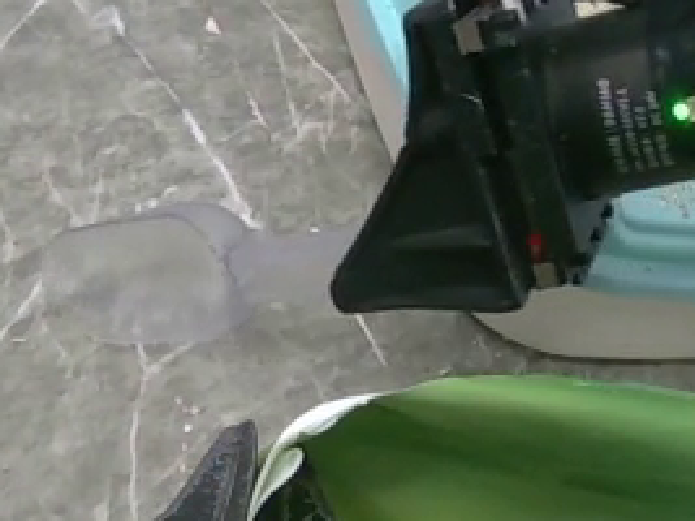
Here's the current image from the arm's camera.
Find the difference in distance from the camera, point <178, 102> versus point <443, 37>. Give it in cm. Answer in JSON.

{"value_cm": 29.7}

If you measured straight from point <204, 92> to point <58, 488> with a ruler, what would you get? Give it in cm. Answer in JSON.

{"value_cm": 27.8}

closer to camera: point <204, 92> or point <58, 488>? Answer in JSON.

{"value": "point <58, 488>"}

